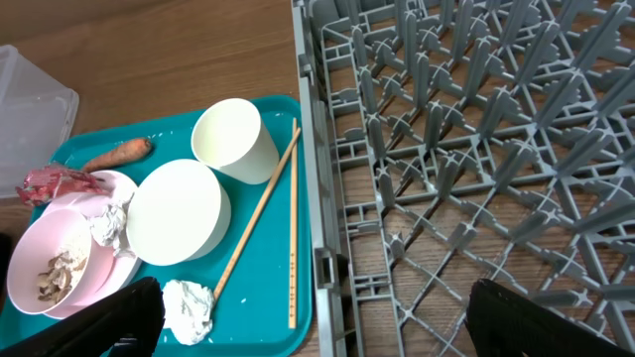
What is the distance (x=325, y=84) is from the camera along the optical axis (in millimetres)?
397

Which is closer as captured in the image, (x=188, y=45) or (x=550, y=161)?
(x=550, y=161)

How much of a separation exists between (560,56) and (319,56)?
259 mm

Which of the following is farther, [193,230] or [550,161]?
[193,230]

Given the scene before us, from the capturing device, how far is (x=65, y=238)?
1.382ft

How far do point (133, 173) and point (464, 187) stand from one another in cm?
42.3

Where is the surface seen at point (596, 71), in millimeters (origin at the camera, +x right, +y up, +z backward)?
(288, 108, -326)

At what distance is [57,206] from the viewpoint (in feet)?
1.465

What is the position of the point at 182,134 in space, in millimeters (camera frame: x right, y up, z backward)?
(-187, 60, -453)

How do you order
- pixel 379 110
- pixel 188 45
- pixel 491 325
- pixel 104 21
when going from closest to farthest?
pixel 491 325 → pixel 379 110 → pixel 188 45 → pixel 104 21

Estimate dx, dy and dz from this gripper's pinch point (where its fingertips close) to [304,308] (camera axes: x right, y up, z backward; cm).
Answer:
(-1.0, -9.6, -22.4)

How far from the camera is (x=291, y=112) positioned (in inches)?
16.22

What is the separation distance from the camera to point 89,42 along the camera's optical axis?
1.994 ft

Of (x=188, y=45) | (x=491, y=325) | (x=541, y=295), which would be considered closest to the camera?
(x=491, y=325)

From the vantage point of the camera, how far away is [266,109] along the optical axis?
1.394ft

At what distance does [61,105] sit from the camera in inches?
20.49

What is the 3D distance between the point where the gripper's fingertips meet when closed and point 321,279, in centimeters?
14.7

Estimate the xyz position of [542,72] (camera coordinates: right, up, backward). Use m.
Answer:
(0.237, 0.109, -0.332)

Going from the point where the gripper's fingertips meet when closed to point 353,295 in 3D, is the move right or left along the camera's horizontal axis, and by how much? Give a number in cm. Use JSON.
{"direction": "right", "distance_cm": 3.7}

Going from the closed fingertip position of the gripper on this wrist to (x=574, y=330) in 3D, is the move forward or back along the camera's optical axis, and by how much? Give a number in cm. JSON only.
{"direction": "back", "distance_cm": 3.1}

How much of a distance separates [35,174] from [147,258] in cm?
26.0

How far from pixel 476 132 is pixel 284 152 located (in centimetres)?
21.3

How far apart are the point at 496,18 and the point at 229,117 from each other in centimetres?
32.1

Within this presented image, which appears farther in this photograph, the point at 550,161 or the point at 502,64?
the point at 502,64

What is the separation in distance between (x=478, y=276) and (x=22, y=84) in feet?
2.087

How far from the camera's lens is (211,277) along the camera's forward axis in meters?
0.361

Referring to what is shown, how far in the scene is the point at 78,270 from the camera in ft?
1.268
